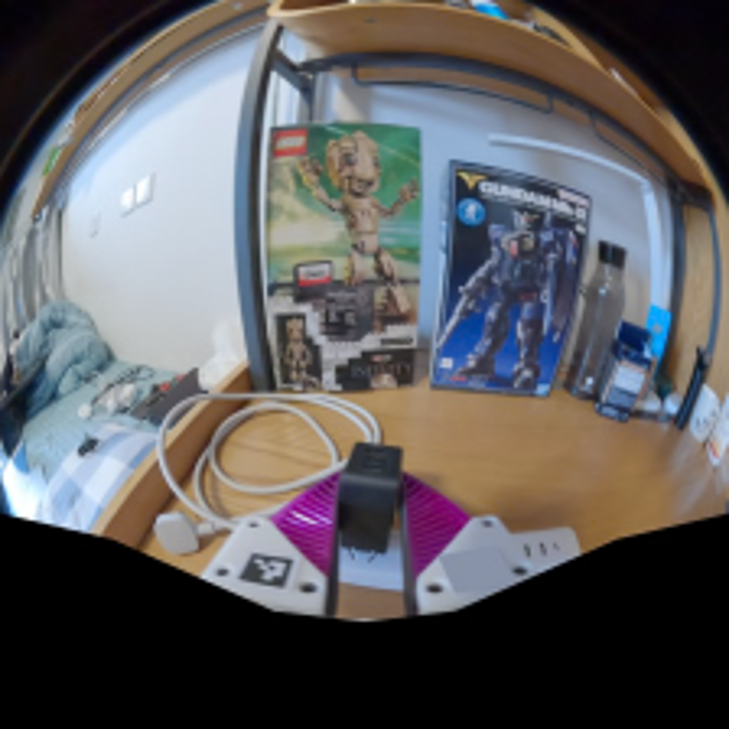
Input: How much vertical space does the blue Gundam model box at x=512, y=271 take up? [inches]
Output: approximately 11.5 inches
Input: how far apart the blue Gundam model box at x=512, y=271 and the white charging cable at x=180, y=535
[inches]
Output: approximately 16.8 inches
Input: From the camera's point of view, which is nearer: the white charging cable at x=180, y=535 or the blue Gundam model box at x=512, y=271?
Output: the white charging cable
